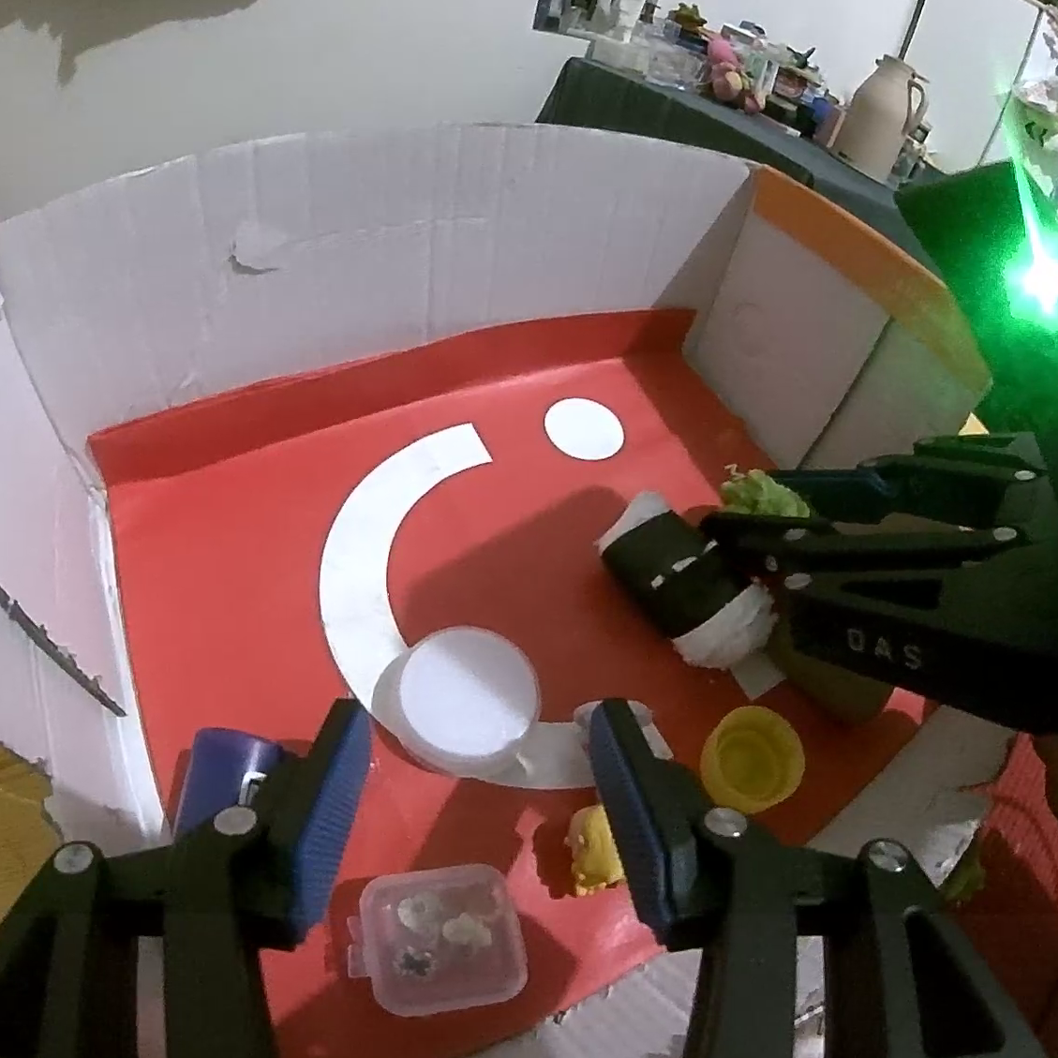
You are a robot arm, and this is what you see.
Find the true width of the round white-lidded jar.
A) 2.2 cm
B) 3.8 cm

B

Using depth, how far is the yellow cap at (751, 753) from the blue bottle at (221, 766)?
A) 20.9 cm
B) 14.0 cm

B

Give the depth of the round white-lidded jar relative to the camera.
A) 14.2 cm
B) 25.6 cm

A

